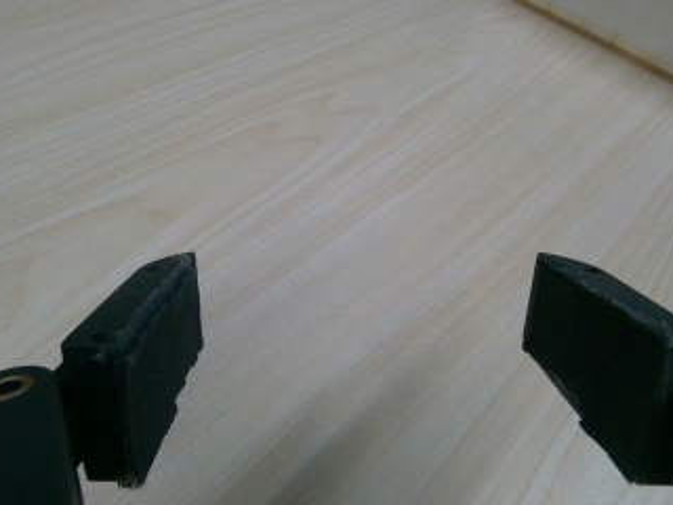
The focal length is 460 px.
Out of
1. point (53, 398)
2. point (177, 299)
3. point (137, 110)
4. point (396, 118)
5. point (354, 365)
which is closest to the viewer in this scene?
point (53, 398)

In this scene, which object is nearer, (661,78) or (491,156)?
(491,156)

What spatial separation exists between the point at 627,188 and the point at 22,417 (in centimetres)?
26.0

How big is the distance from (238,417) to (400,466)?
0.05m

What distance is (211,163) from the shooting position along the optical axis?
0.20 meters

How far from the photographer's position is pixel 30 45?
236 mm

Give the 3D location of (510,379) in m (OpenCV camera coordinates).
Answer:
(0.061, 0.045, 0.161)

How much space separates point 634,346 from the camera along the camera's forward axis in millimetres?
72

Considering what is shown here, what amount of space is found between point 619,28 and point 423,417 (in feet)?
0.97

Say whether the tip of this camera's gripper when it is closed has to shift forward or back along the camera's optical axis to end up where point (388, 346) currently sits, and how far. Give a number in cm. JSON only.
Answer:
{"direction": "forward", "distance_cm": 4.9}

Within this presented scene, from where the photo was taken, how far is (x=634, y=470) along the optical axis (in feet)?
0.24

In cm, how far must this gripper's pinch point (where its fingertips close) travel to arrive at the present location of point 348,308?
5.7

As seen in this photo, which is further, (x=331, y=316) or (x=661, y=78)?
(x=661, y=78)

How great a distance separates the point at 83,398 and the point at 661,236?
0.24m

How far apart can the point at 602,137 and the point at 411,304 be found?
0.540 feet

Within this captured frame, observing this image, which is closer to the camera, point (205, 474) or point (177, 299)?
point (177, 299)

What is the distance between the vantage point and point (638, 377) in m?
0.07

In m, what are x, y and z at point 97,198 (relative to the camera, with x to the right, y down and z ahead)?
(-0.098, -0.022, 0.184)

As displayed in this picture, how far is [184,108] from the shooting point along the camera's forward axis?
0.22 meters

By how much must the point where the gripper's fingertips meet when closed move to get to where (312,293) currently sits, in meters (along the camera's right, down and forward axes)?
(-0.016, 0.008, 0.057)

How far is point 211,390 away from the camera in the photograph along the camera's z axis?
145 millimetres

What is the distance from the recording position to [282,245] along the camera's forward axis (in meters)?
0.18

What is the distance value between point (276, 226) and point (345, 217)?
0.098ft

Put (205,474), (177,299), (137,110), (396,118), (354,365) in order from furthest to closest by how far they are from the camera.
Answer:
1. (396,118)
2. (137,110)
3. (354,365)
4. (205,474)
5. (177,299)

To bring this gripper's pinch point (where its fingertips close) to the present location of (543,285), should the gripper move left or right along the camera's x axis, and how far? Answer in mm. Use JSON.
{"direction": "right", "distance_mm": 36}

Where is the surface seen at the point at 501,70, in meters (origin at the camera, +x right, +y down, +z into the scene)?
(0.101, -0.111, 0.281)

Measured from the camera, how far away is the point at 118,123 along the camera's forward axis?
21.1cm
